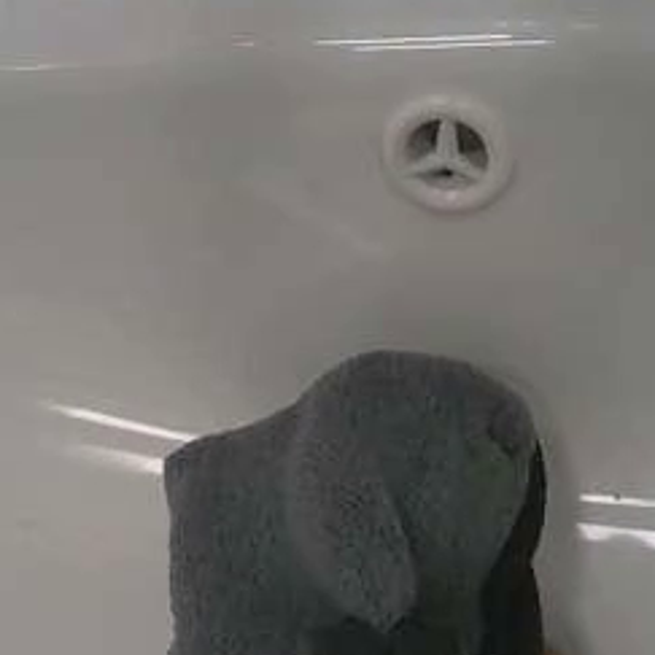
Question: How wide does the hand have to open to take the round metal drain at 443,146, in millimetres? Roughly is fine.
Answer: 28 mm

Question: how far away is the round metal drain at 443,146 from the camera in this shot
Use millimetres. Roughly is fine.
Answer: 230 mm

